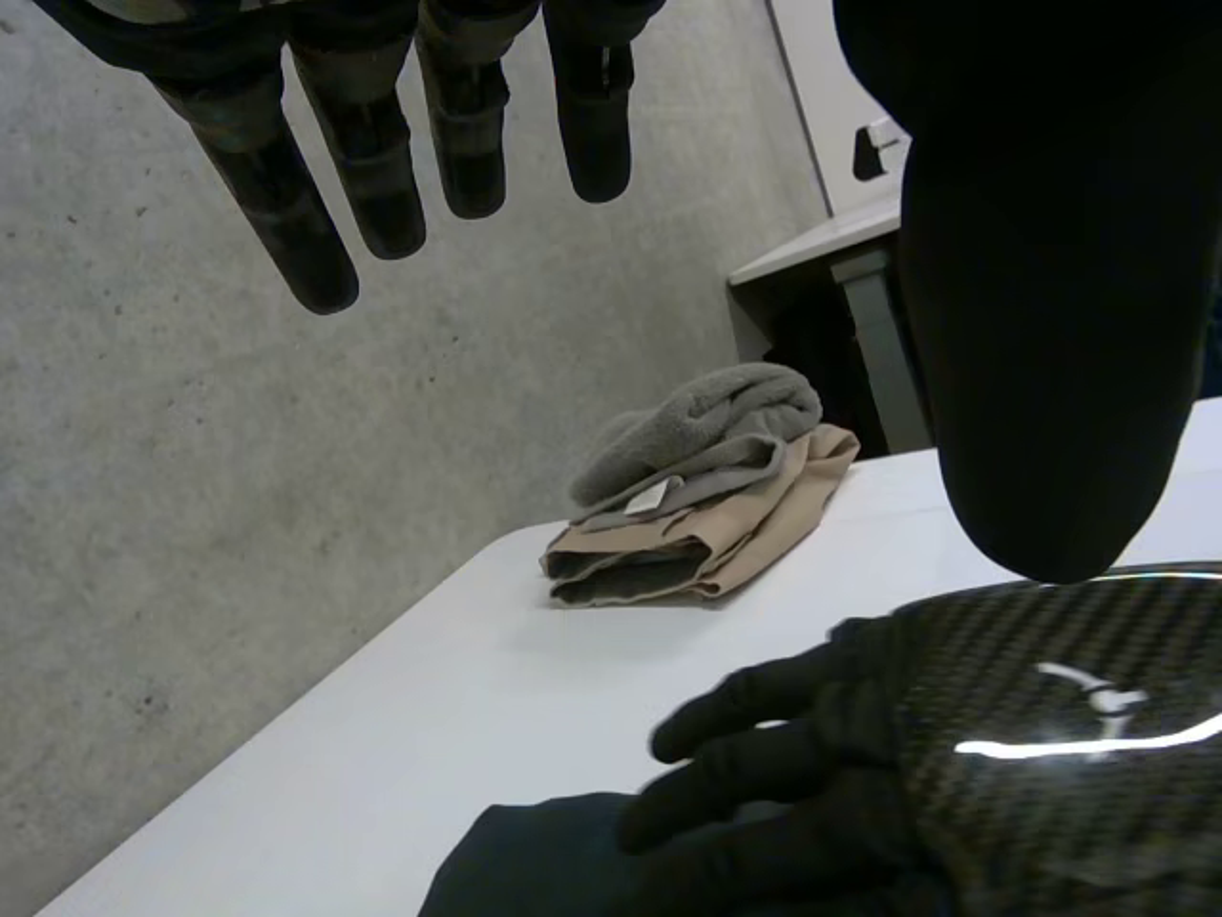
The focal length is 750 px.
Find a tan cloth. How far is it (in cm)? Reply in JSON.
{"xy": [701, 553], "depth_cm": 54.1}
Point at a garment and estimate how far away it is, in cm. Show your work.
Location: (718, 434)
Opposite edges: (570, 493), (815, 395)
Span in pixels = √((815 − 570)² + (493 − 395)²) = 264 px
Actual span ≈ 22.1 cm
Depth = focal length × actual span ÷ span in pixels = 750 × 22.1 ÷ 264 = 62.8 cm
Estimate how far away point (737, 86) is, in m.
2.006
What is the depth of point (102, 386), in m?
0.595
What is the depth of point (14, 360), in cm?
54.9
